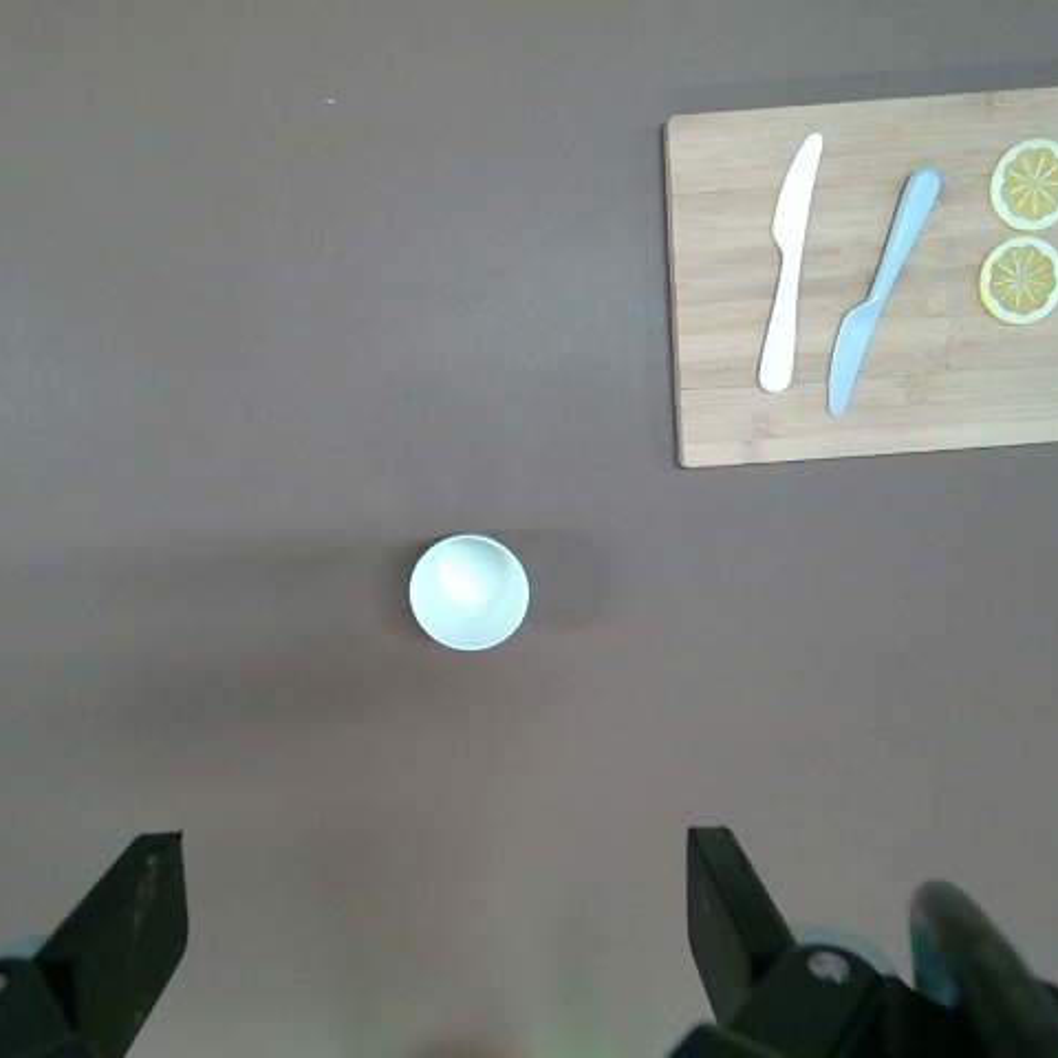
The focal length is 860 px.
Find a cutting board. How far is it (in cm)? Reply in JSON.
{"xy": [951, 375], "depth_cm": 59.8}
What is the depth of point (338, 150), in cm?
58.9
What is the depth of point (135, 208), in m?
0.595
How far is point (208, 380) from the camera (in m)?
0.613
